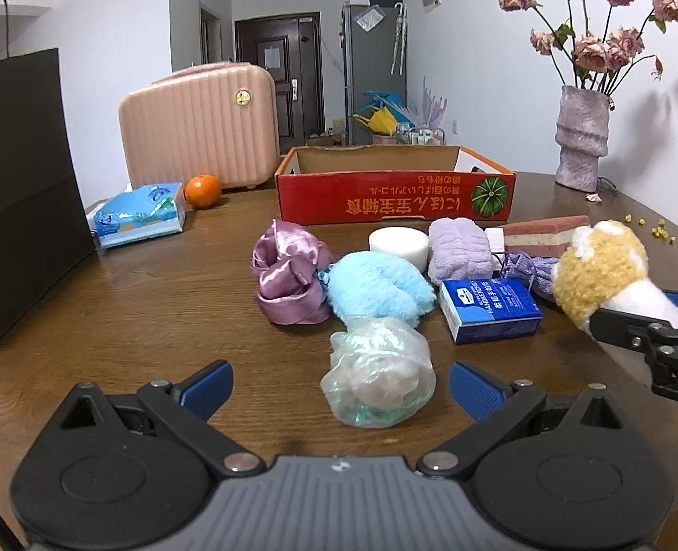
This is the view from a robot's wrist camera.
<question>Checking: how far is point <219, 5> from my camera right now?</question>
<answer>298.4 cm</answer>
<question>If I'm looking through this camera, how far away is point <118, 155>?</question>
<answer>241.8 cm</answer>
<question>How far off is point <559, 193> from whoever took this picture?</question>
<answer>59.4 cm</answer>
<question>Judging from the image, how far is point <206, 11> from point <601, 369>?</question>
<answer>413.2 cm</answer>
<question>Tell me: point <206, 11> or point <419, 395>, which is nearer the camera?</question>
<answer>Point <419, 395></answer>
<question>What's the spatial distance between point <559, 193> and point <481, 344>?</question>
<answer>55.3 cm</answer>
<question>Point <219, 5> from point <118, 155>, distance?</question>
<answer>235.9 cm</answer>
